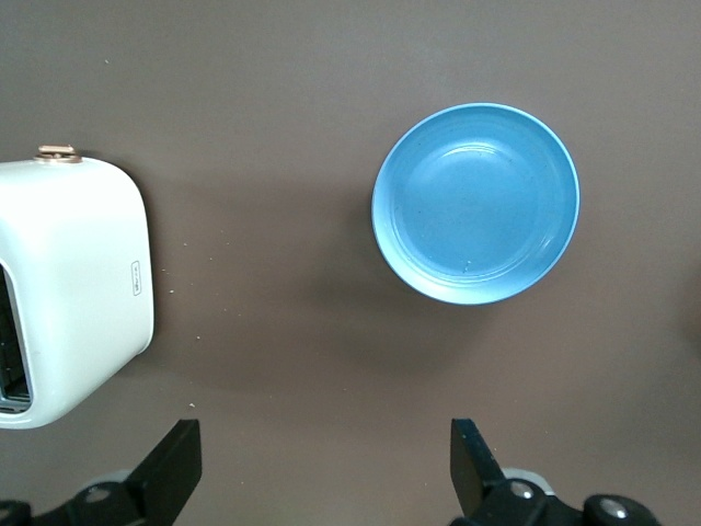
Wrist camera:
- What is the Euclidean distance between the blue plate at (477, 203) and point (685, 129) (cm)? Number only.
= 20
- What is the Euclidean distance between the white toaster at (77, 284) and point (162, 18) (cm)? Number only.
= 26
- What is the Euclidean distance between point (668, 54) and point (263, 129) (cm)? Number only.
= 38
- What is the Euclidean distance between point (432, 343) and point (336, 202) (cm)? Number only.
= 20
